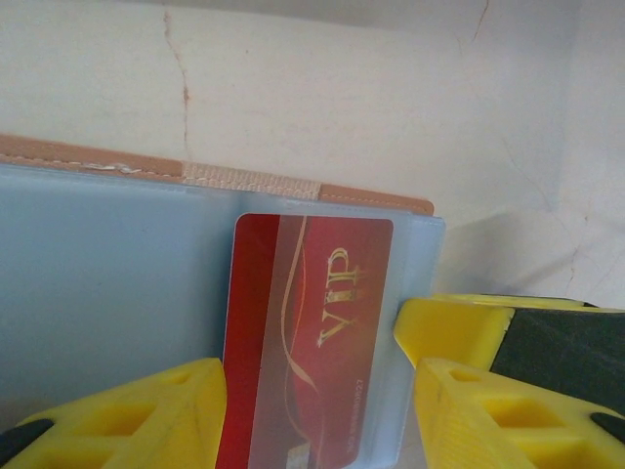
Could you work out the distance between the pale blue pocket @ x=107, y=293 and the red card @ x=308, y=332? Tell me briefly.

Somewhere around 5.2 cm.

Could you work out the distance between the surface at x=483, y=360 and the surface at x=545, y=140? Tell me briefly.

Somewhere around 15.5 cm.

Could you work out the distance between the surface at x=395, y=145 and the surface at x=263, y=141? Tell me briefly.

Somewhere around 5.4 cm.

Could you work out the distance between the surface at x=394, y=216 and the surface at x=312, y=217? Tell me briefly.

Somewhere around 3.2 cm.

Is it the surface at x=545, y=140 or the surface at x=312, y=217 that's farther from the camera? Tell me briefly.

The surface at x=545, y=140 is the farther one.

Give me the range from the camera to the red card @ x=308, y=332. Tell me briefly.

Depth: 10.7 cm.

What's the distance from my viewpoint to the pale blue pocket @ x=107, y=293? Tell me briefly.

Depth: 8.7 cm.

